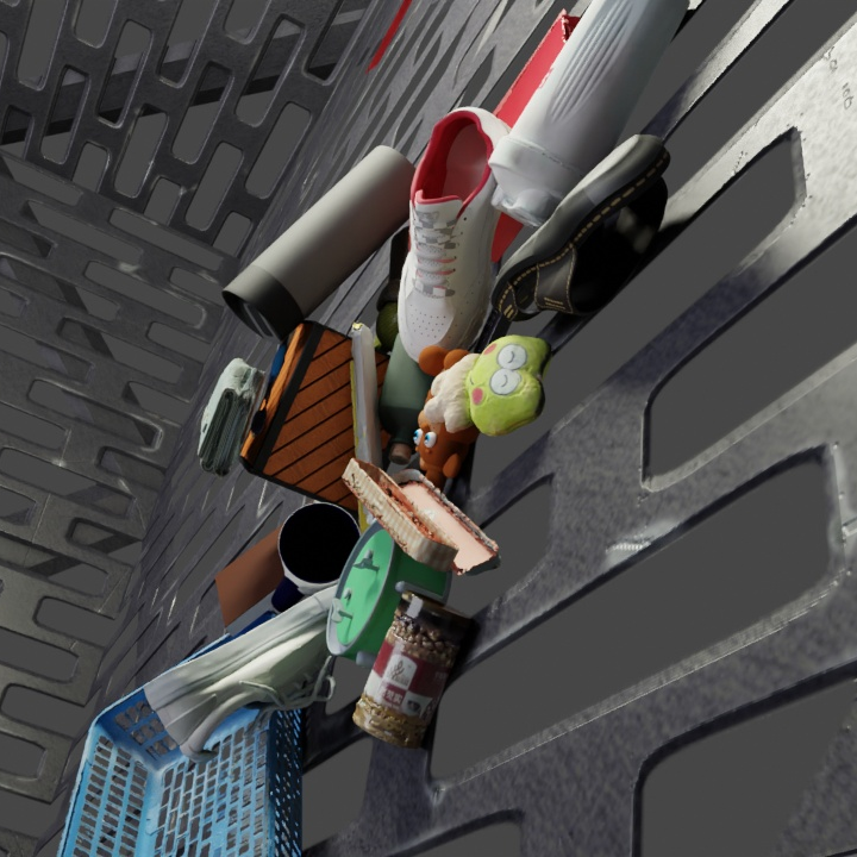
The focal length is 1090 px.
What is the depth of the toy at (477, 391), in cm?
89.2
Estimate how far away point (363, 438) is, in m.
1.055
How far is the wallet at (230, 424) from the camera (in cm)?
115.6
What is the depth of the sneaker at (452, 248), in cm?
99.2
